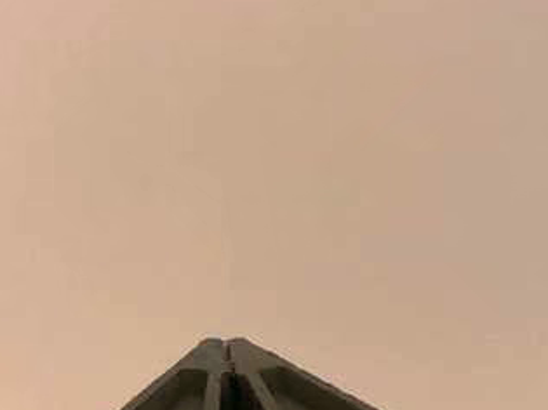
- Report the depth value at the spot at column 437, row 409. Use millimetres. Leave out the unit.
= 665
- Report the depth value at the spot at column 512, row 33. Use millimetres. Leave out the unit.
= 573
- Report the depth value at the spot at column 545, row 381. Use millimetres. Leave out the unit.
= 668
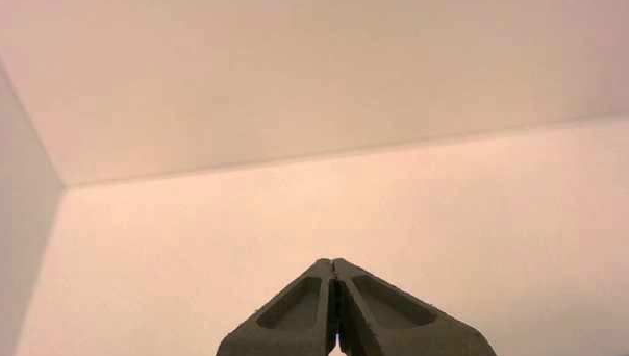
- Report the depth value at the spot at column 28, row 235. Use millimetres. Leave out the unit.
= 534
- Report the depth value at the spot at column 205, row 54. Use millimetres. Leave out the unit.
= 540
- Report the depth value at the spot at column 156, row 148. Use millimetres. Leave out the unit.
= 622
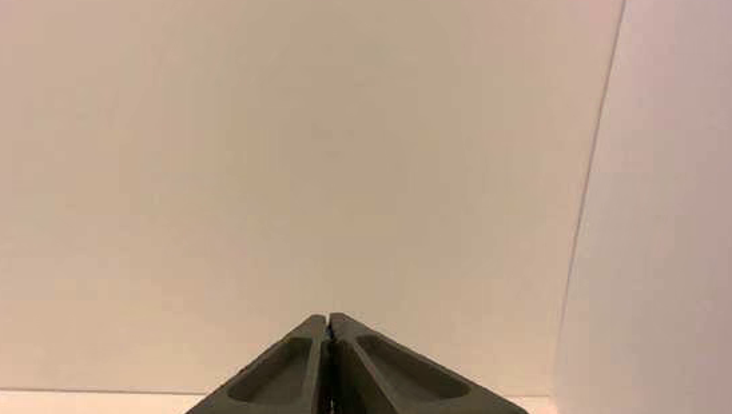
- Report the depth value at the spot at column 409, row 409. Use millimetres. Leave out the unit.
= 84
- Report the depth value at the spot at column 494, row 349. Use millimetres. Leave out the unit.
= 658
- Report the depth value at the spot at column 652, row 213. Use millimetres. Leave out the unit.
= 498
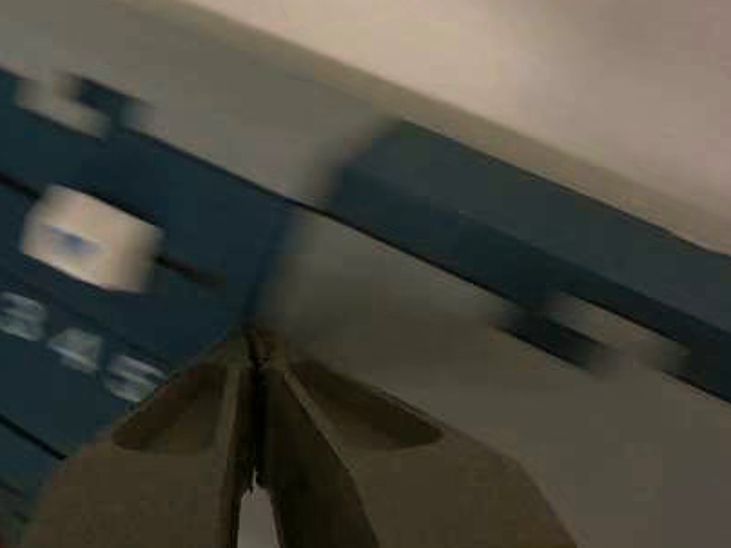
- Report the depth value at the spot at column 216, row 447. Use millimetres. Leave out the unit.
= 90
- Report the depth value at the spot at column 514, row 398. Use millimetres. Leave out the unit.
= 142
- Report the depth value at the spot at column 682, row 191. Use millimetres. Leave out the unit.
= 210
